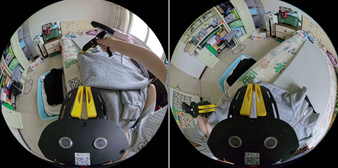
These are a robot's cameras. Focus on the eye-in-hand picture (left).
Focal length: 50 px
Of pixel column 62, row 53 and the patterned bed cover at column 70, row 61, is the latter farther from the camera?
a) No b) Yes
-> a) No
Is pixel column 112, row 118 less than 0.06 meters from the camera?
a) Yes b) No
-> b) No
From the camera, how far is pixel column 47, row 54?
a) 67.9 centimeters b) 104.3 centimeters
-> b) 104.3 centimeters
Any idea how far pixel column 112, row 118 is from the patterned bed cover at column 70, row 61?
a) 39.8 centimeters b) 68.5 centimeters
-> a) 39.8 centimeters
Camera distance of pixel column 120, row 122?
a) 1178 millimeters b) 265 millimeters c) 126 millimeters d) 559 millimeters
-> c) 126 millimeters
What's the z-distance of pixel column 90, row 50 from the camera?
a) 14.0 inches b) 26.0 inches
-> a) 14.0 inches
